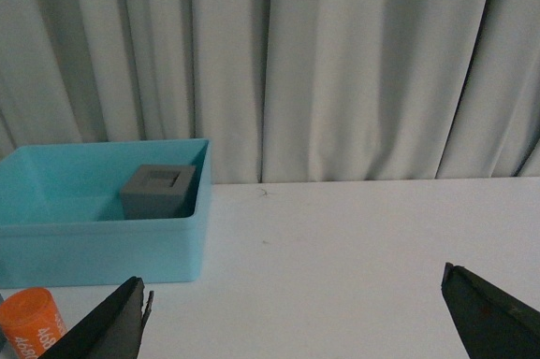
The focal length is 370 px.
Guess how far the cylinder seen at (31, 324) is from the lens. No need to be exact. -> 329mm
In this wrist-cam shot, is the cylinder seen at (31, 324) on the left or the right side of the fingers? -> Left
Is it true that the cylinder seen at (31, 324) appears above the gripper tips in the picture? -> No
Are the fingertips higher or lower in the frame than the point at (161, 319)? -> Higher
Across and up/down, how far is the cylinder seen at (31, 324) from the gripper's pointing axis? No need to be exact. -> Left: 202mm; down: 195mm
